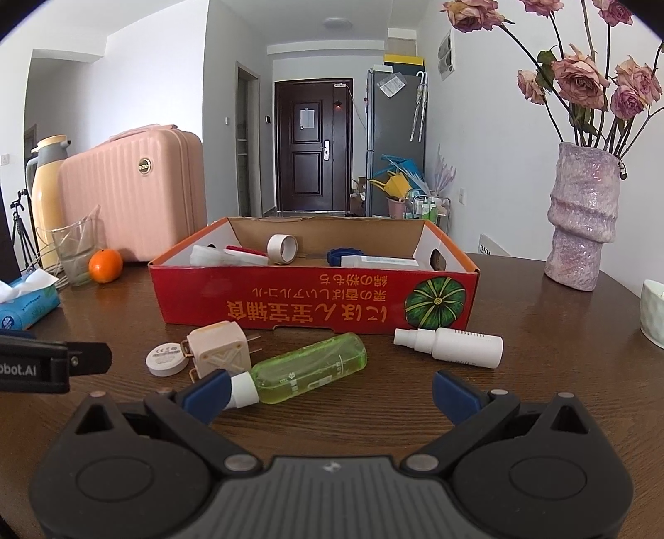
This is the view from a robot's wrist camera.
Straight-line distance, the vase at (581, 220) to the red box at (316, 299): 43.2 cm.
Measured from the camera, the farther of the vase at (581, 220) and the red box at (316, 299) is the vase.
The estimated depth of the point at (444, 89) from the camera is 179.7 cm.
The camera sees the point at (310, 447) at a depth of 18.1 cm.
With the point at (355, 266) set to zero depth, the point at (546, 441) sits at -22.9 cm.
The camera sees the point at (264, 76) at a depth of 347.2 cm.
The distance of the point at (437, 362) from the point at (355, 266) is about 11.5 cm.
